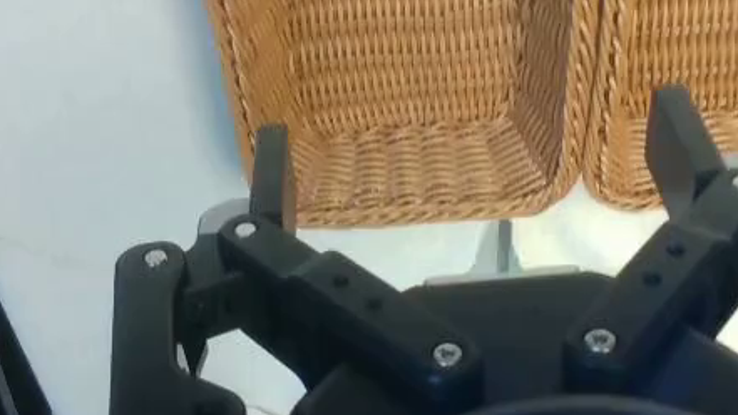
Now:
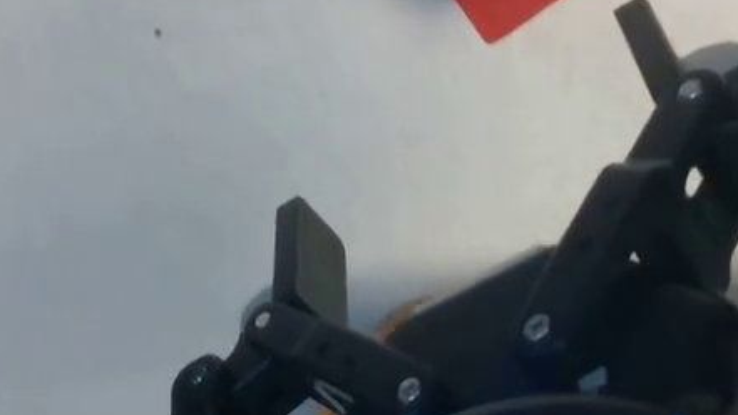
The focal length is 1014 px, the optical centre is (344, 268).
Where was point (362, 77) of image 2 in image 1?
out of view
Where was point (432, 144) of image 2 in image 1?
out of view
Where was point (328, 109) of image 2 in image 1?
out of view
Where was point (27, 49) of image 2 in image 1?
out of view
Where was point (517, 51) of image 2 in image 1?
out of view
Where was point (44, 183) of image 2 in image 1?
out of view
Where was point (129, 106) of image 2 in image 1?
out of view
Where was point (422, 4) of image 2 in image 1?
out of view
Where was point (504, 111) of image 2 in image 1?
out of view
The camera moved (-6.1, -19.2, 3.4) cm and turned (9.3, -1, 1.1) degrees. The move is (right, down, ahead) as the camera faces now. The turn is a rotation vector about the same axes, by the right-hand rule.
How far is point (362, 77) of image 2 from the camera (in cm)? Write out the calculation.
Match in image 1: out of view, so can't triangulate
Depth: about 41.4 cm
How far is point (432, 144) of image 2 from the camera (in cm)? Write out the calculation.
Match in image 1: out of view, so can't triangulate
Depth: about 43.2 cm
